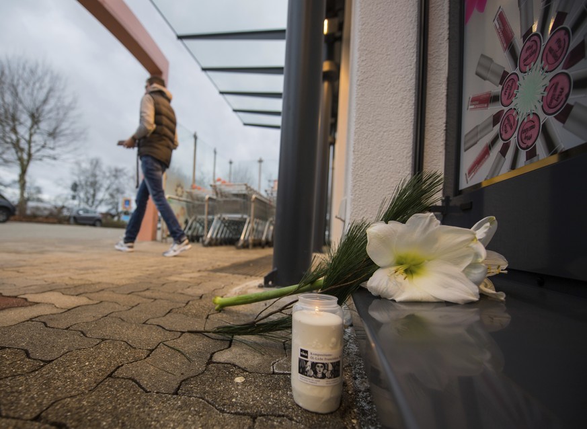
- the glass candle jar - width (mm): 63
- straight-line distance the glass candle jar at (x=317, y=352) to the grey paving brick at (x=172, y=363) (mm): 268
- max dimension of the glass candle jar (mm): 153
